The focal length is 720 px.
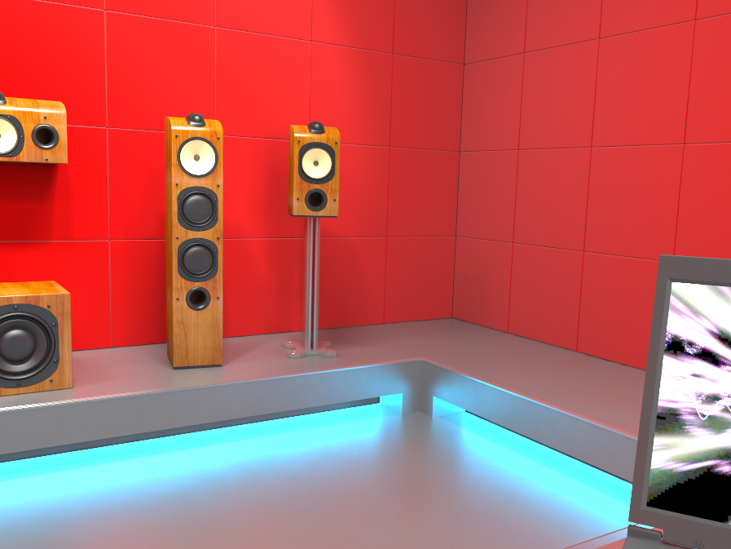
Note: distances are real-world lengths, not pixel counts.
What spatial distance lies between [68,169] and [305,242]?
1.08 m

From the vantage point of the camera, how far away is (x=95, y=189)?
3253 mm

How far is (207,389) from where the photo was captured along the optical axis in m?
2.80

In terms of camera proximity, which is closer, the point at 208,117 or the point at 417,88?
the point at 208,117

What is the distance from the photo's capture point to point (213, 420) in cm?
283

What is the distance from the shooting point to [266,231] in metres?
3.70

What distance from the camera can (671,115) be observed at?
3072mm

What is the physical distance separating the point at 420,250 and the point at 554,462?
5.73ft

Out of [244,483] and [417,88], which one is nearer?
[244,483]

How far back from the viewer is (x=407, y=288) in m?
4.21

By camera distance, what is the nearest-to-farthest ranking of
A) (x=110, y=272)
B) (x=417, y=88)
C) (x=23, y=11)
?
(x=23, y=11) → (x=110, y=272) → (x=417, y=88)

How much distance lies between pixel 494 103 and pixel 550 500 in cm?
235

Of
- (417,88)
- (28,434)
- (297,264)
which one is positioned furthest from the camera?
(417,88)

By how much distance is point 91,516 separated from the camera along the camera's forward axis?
7.29ft

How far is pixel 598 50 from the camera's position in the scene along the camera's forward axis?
3.39 metres

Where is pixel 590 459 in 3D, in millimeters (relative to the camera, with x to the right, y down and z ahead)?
(783, 644, 2487)

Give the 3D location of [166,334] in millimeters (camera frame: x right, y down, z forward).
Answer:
(-958, 291, 3499)

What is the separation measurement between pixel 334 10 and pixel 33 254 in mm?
1900

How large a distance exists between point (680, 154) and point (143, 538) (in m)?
2.53

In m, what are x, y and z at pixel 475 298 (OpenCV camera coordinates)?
(0.64, 0.14, 4.21)

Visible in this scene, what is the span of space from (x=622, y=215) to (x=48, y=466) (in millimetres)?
2605

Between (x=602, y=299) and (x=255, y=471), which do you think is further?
(x=602, y=299)

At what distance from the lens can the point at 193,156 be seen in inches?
117
